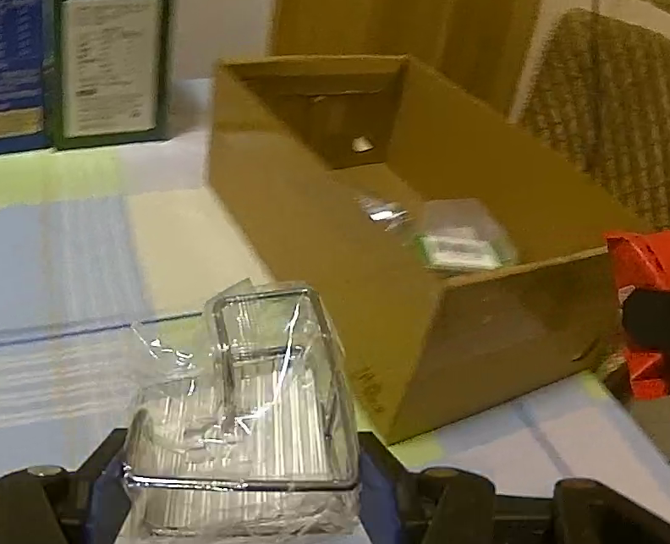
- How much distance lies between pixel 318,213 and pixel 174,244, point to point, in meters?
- about 0.166 m
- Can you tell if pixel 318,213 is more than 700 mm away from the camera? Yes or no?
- no
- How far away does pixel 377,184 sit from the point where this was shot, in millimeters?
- about 666 mm
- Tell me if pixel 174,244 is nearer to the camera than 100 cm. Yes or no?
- yes
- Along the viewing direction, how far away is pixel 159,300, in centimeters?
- about 46.5 cm
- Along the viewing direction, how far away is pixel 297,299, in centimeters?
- about 17.9 cm
